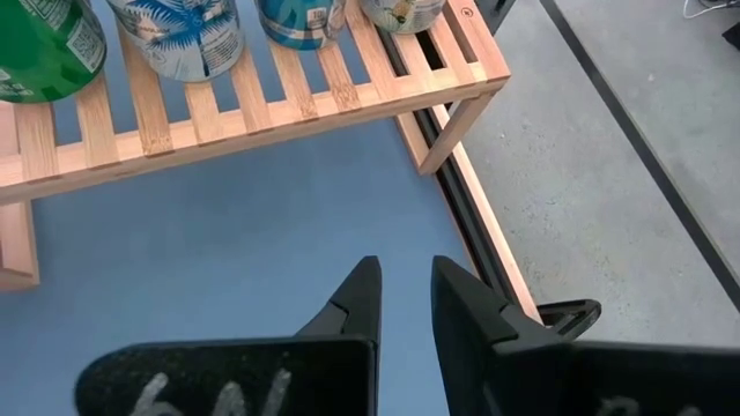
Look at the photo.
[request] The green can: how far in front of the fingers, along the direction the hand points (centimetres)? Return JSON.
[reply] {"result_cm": 8.5}
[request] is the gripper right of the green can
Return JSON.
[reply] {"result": true}
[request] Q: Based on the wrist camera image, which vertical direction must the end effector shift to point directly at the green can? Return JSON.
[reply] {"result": "up"}
